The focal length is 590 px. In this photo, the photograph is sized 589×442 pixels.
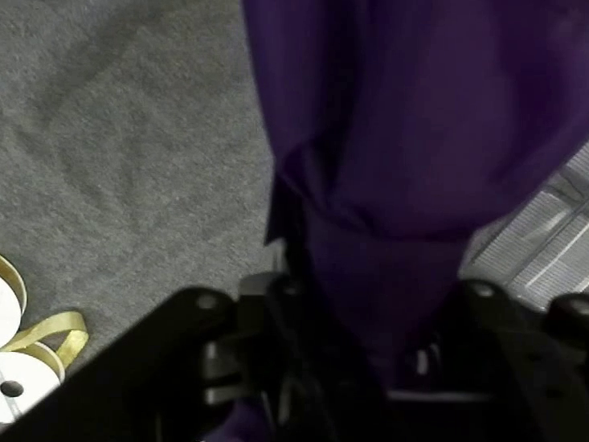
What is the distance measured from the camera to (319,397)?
8.9cm

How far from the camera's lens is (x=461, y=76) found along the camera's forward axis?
12.2cm

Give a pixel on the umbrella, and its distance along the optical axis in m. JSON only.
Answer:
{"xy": [419, 94], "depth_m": 0.124}

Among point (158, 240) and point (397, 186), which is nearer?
point (397, 186)

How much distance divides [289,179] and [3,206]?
365mm

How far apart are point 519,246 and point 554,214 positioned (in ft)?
0.13

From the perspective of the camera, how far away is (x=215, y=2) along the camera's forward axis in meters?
0.38

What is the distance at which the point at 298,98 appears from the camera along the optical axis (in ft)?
0.45

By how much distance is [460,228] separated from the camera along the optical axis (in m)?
0.13

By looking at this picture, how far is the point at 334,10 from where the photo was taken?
0.13 m

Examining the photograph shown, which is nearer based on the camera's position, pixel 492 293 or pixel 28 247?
pixel 492 293

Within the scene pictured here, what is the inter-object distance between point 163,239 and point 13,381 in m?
0.20

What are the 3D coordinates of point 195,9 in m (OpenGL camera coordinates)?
(-0.064, 0.138, -0.376)

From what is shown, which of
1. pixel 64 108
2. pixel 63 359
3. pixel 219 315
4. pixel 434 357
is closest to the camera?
pixel 219 315

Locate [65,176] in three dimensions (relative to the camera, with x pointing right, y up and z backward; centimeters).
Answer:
(-17.0, 3.3, -42.5)

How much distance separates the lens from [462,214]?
0.13 meters

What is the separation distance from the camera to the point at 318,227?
0.445 feet

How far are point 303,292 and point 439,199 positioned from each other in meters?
0.04
